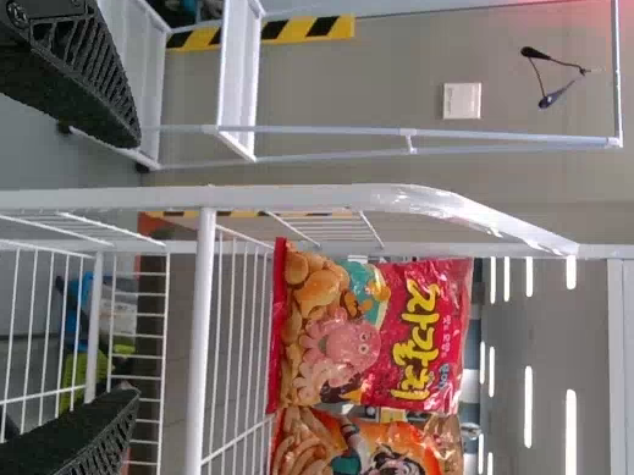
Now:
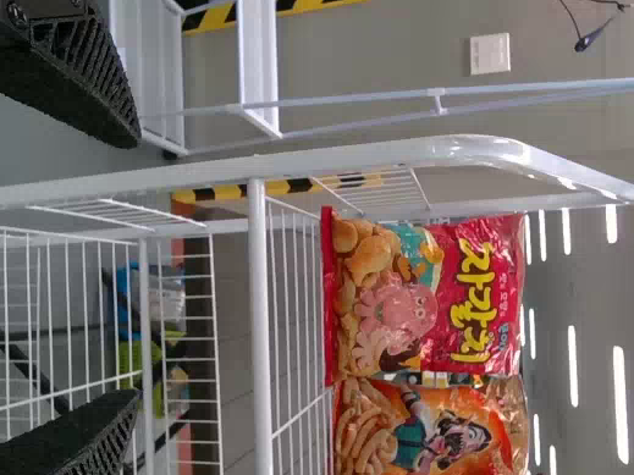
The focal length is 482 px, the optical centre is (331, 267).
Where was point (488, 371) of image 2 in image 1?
[427, 409]
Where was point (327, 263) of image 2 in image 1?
[278, 292]
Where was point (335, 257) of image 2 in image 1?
[285, 287]
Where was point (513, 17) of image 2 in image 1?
[486, 70]
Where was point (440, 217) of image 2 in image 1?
[393, 256]
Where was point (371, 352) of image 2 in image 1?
[313, 383]
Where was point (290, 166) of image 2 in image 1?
[242, 200]
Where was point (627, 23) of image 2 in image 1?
[587, 87]
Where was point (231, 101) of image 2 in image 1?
[208, 122]
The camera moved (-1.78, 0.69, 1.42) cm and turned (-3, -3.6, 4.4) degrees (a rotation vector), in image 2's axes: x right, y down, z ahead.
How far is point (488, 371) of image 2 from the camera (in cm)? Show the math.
Same point in image 1: (427, 409)
Lens distortion: small
With the camera's turn undone = (427, 409) rotated by (3, 3.6, -4.4) degrees = (467, 375)
Shift in x = 467 - 488 = -21 px
Pixels from centre = 467 - 331 = 136 px
Depth = (focal length * move right - pixels from centre * move ahead) / shift = (482 * (-1.78) - 136 * 1.42) / (-21) = (-857.96 - 193.12) / (-21) = -1051.08 / (-21) = 50.1 cm
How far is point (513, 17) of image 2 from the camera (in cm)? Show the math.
Same point in image 1: (486, 70)
Lens distortion: small
With the camera's turn undone = (486, 70) rotated by (3, 3.6, -4.4) degrees = (507, 22)
Shift in x = 507 - 513 = -6 px, too small to triangulate
Depth ≈ 150.1 cm
